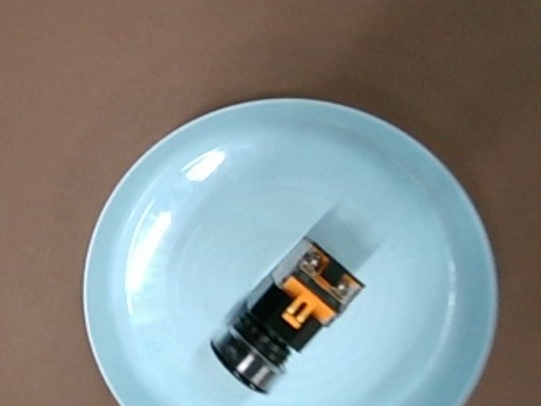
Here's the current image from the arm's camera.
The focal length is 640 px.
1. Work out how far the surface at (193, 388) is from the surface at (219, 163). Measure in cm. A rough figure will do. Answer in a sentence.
As the crow flies, the surface at (193, 388) to the surface at (219, 163) is 11 centimetres.
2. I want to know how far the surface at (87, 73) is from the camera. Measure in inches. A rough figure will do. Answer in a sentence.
From where the picture was taken, the surface at (87, 73) is about 11 inches away.
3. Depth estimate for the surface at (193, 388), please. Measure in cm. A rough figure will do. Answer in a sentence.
From the viewpoint of this photo, the surface at (193, 388) is 31 centimetres away.
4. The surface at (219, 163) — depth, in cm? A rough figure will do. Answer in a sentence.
The camera sees the surface at (219, 163) at a depth of 29 centimetres.
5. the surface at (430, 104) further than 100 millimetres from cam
Yep
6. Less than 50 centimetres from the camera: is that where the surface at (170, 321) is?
Yep
